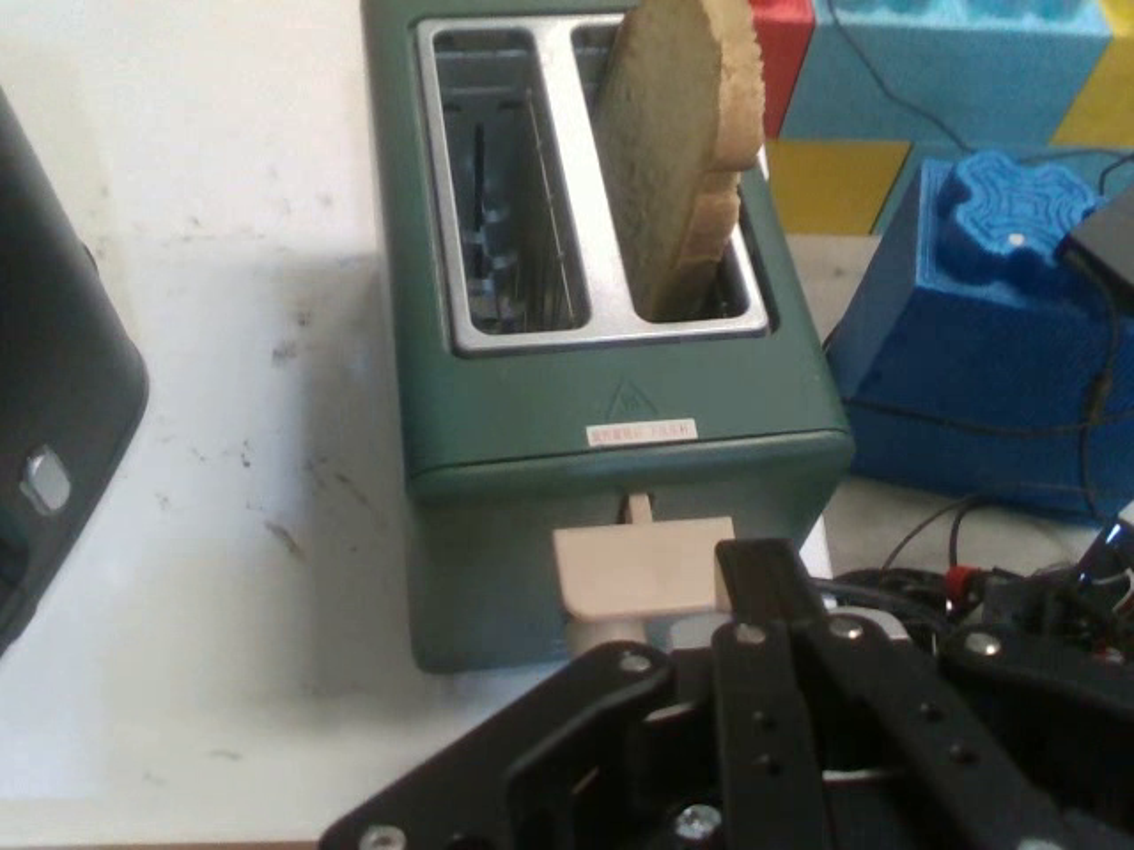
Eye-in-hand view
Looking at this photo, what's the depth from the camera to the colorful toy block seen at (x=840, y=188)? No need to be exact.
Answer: 123 centimetres
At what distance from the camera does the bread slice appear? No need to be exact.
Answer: 33 centimetres
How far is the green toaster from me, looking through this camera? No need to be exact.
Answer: 29 centimetres
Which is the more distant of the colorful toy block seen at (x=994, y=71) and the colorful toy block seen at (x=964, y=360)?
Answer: The colorful toy block seen at (x=994, y=71)
